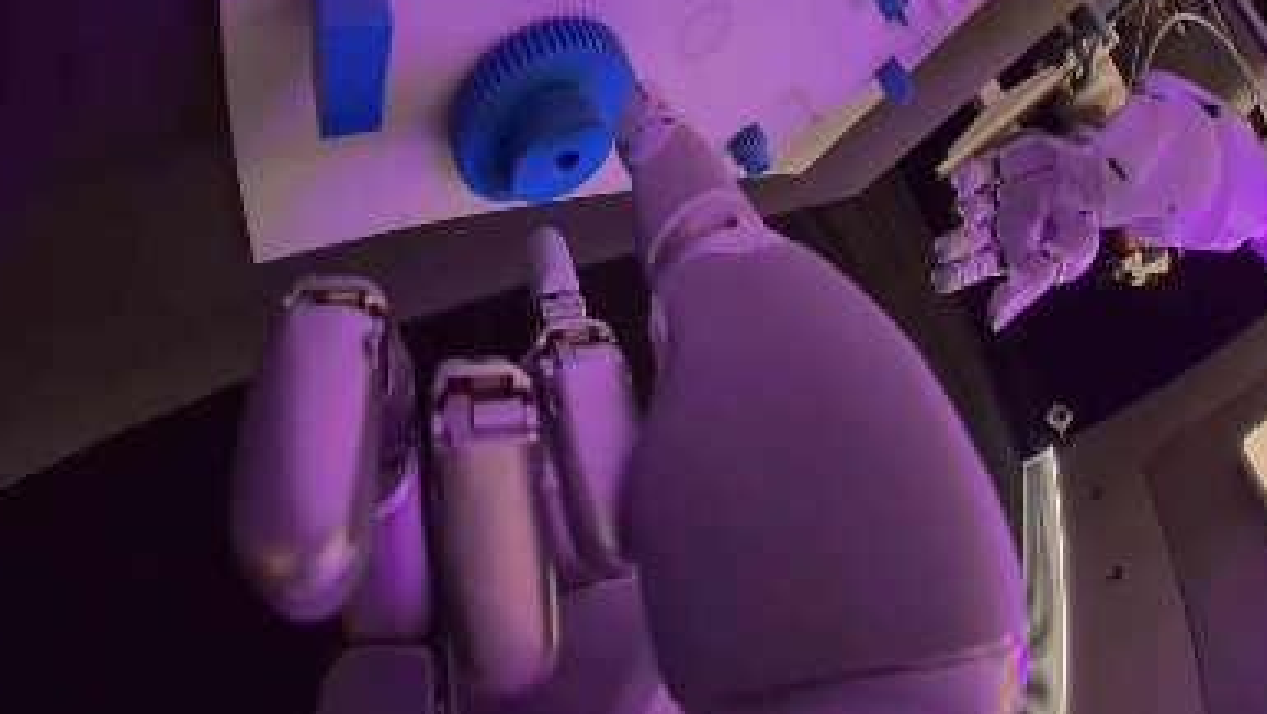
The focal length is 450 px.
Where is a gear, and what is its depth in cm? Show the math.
Location: (538, 110)
Endpoints: (468, 185), (614, 38)
Size in pixels = √((614 − 468)² + (185 − 38)²) = 207 px
True size ≈ 5.6 cm
Distance = focal length × true size ÷ size in pixels = 450 × 5.6 ÷ 207 = 12.2 cm
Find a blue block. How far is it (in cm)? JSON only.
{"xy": [350, 27], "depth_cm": 5.4}
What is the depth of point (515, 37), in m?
0.11
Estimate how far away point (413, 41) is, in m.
0.09
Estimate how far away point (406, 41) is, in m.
0.09
